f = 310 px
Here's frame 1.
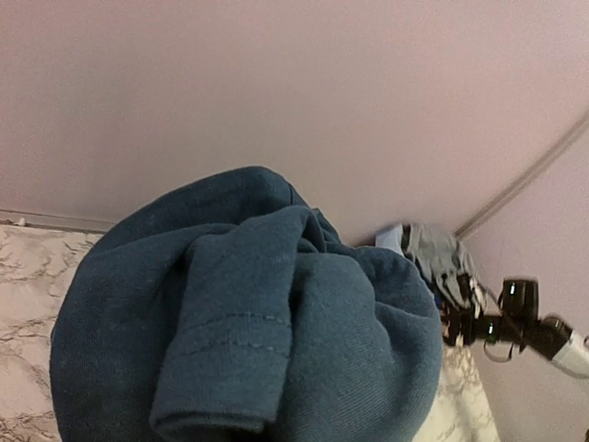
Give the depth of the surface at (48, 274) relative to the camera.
approx. 38.9 cm
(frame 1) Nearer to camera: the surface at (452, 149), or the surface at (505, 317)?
the surface at (505, 317)
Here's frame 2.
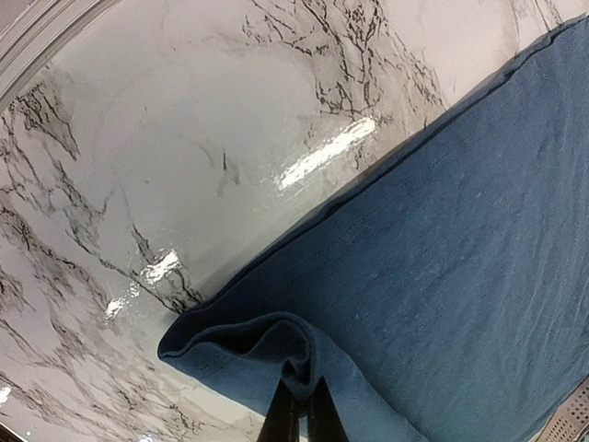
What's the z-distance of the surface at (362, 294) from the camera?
approx. 15.9 cm
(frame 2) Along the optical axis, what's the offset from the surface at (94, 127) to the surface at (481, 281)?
approx. 7.9 cm
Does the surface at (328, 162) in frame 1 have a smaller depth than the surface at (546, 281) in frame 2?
no
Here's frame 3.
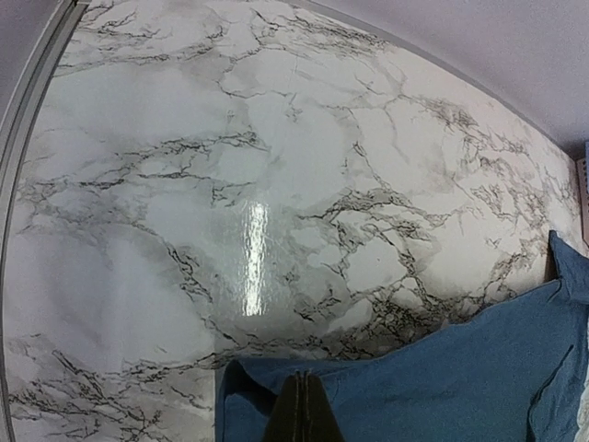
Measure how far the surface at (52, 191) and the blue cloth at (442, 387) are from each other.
approx. 34.9 cm
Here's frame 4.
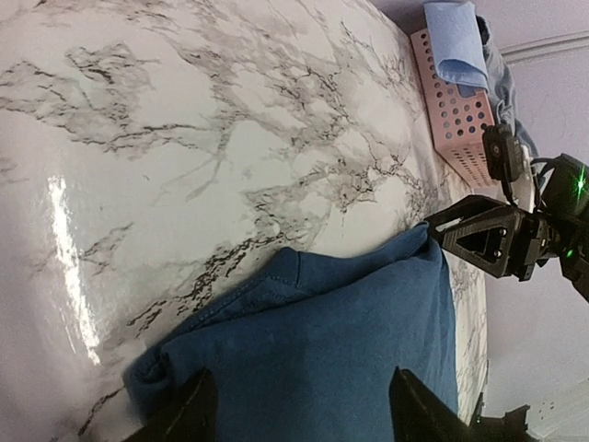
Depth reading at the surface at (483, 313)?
approx. 56.3 cm
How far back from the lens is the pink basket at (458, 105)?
approx. 33.1 cm
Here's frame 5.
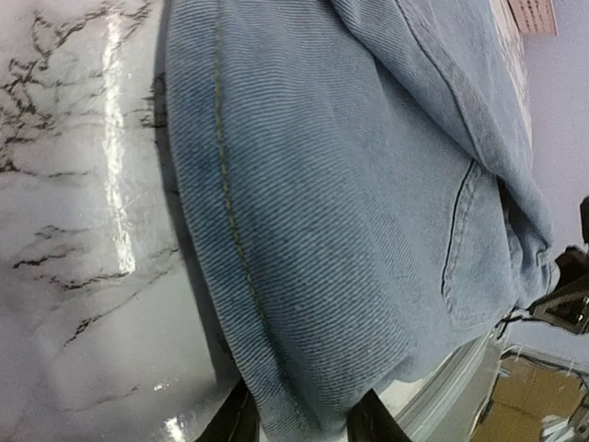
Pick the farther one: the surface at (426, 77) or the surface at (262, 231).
the surface at (426, 77)
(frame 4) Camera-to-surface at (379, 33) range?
approx. 28.3 cm
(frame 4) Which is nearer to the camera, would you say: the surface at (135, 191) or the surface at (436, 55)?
the surface at (135, 191)
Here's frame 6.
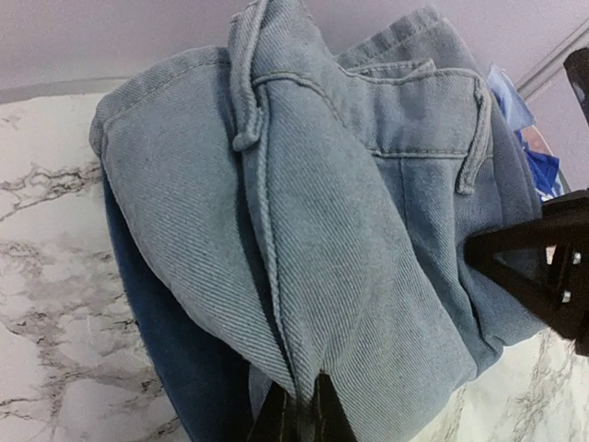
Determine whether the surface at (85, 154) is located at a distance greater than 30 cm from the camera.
no
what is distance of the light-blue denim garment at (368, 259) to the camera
approx. 9.5 cm
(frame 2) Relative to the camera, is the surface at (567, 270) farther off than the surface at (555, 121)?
yes
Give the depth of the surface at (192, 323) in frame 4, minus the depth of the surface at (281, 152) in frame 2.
-2.5 cm
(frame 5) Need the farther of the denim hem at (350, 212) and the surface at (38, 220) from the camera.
the denim hem at (350, 212)
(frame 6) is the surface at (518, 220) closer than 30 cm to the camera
yes
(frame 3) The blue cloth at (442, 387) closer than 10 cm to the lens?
no
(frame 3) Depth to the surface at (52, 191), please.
approx. 15.5 cm
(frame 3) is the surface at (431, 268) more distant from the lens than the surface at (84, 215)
yes
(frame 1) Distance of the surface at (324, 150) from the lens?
approx. 49.7 cm
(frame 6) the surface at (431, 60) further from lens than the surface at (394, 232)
yes
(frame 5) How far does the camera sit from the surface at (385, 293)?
approx. 8.6 cm
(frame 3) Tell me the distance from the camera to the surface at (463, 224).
approx. 28.5 cm
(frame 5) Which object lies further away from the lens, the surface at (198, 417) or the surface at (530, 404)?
the surface at (530, 404)
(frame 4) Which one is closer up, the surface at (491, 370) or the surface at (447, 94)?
the surface at (447, 94)
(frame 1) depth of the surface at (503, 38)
approx. 35.8 cm
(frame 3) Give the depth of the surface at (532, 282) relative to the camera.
approx. 33.2 cm
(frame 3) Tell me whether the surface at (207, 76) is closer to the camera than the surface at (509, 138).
yes
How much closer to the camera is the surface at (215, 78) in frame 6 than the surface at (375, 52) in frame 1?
26.2 cm
